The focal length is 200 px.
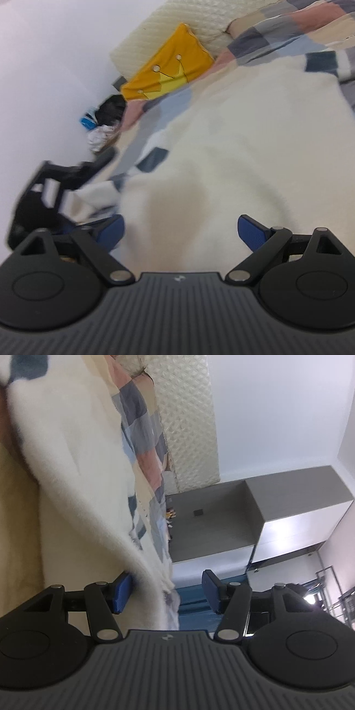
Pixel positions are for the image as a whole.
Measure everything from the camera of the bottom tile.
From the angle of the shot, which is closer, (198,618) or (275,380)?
(275,380)

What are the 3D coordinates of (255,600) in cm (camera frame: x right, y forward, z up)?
(3.9, 9.4, -3.4)

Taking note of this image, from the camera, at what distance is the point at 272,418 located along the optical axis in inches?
50.85

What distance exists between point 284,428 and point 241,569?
60.38 inches

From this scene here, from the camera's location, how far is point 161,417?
1112 millimetres

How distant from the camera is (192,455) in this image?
1.398 metres

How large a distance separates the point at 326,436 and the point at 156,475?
166.2 cm

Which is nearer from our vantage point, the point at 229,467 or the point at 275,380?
the point at 275,380

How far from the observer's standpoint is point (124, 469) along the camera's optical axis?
527 millimetres

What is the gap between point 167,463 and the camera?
4.516 feet

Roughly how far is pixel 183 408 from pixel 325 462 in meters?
1.602

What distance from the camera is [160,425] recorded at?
1.097 metres

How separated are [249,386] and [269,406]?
0.237 metres

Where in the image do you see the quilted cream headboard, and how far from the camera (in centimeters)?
(185, 417), 115.6 centimeters

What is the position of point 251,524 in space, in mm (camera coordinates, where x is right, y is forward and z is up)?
(671, 1785, 68)

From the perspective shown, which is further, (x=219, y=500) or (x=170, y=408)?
(x=219, y=500)

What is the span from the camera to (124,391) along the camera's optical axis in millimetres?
670

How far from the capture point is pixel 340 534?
1745mm
